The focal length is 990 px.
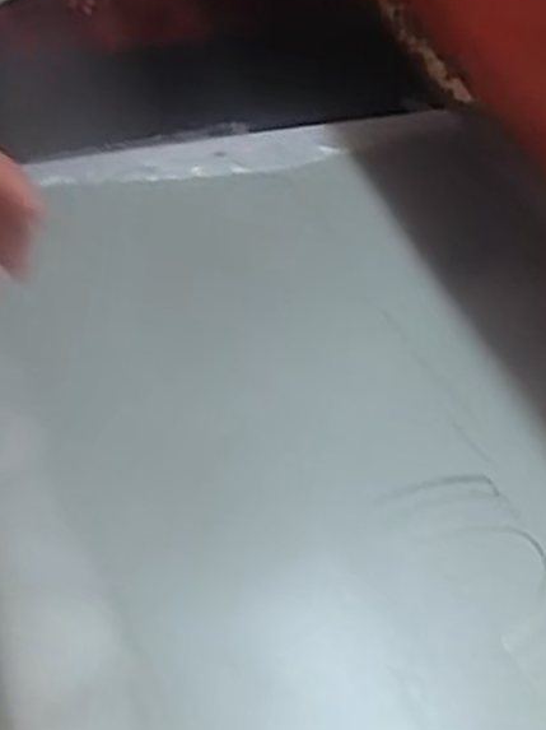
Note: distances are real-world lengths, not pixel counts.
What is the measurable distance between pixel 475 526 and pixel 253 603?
0.360 ft

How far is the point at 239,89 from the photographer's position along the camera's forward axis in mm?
747

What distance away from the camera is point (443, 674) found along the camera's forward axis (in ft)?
1.368

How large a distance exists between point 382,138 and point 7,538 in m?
0.346

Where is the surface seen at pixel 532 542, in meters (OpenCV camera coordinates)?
(0.119, 0.082, 0.461)

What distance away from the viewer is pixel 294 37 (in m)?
0.785

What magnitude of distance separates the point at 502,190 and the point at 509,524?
0.210m

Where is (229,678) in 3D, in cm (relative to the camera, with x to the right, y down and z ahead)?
(-1.8, 13.2, 41.0)

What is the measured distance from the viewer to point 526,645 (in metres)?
0.429

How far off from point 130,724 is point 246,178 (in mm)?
336

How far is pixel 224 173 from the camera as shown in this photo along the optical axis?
607 millimetres

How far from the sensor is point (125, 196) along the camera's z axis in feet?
1.941

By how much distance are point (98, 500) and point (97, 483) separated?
0.034ft

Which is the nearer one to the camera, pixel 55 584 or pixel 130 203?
pixel 55 584

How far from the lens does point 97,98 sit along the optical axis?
73.8 cm

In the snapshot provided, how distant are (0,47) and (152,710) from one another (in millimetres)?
543

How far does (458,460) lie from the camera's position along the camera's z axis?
1.608 feet

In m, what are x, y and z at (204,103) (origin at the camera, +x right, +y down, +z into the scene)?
(-0.051, -0.188, 0.745)

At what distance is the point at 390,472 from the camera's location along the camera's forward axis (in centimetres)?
48.6

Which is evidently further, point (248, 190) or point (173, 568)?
point (248, 190)

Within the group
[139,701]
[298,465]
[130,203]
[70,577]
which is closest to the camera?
[139,701]

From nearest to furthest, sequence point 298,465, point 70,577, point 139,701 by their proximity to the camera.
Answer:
point 139,701
point 70,577
point 298,465

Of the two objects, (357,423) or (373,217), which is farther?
(373,217)
